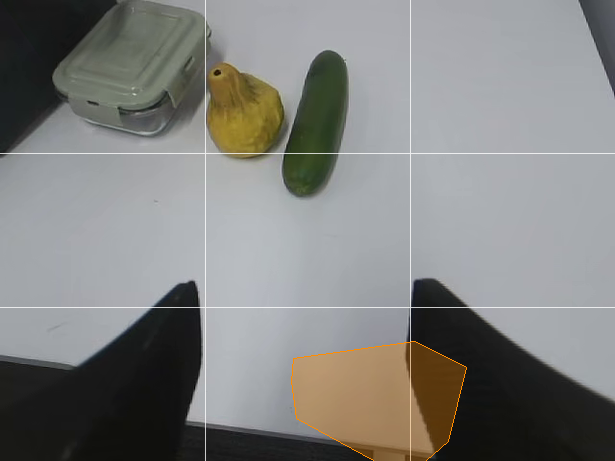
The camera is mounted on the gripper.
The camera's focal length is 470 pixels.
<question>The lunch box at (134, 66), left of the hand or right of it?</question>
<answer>Left</answer>
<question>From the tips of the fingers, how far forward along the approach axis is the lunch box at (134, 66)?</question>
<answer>12.8 in</answer>
